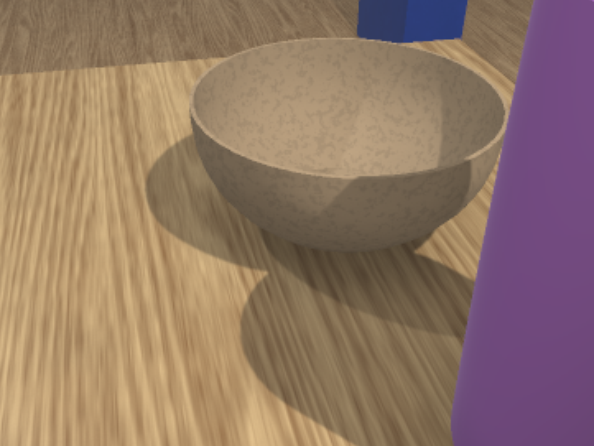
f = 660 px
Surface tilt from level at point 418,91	76 deg
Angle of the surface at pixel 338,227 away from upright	19 deg
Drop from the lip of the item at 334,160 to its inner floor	8 cm
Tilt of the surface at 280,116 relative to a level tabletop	56 deg
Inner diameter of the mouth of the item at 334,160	19 cm
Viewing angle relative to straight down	54 deg
